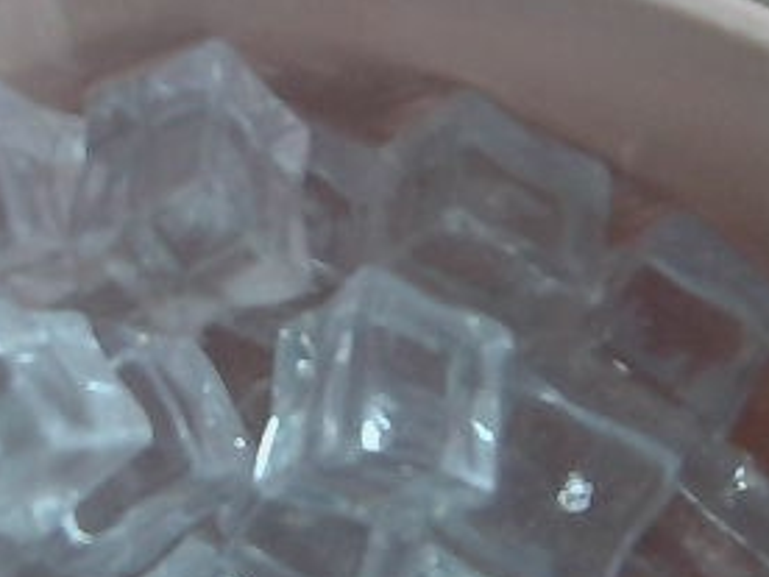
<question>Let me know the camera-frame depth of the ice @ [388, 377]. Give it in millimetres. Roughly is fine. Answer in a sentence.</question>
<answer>From the look of it, the ice @ [388, 377] is 151 mm from the camera.</answer>
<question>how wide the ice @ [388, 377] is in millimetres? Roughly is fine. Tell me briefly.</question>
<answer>The ice @ [388, 377] is roughly 27 mm across.</answer>
